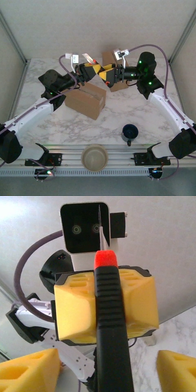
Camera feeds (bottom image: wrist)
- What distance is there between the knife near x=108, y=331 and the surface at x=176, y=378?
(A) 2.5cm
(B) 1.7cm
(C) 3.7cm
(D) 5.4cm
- C
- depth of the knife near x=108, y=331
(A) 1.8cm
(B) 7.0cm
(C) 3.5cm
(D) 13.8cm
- B
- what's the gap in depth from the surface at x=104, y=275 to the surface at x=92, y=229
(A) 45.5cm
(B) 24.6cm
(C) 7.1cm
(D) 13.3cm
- C
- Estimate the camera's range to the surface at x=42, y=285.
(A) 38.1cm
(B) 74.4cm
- B
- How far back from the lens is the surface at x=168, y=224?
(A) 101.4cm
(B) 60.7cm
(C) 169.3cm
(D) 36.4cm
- B
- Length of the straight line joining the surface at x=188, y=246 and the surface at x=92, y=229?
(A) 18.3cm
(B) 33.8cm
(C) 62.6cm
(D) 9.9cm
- C
